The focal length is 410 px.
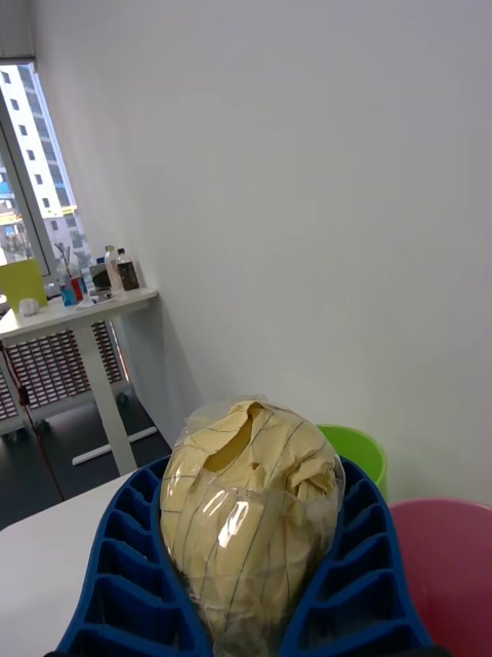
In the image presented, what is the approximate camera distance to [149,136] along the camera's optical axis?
1.110 metres

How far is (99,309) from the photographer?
1.486 m

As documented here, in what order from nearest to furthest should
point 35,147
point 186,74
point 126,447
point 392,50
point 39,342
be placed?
point 392,50 < point 186,74 < point 126,447 < point 35,147 < point 39,342

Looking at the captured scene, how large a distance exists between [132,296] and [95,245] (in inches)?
51.24

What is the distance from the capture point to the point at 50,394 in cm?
340.2

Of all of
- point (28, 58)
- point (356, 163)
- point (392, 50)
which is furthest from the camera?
point (28, 58)

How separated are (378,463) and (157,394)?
2.003 meters

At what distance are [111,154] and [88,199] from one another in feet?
2.884

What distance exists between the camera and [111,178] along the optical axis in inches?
66.30

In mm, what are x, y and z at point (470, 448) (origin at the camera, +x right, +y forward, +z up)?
(251, 436, -127)

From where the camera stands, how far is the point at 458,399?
1.423ft

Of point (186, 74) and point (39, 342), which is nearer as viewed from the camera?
point (186, 74)

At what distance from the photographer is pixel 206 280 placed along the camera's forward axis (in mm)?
1041

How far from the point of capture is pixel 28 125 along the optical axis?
2.770 metres

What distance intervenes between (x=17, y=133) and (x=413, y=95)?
3.155 metres

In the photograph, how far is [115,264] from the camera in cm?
174.8

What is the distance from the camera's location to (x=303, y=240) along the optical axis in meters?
0.608

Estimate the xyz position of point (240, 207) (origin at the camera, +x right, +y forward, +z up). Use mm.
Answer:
(-3, 762, 234)

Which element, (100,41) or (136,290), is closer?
(100,41)

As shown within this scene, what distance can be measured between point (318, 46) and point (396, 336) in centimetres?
35.7

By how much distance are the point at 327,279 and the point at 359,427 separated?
0.763 feet

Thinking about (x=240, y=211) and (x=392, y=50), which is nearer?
(x=392, y=50)

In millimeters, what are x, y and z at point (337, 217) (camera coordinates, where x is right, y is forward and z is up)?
(125, 524, 149)
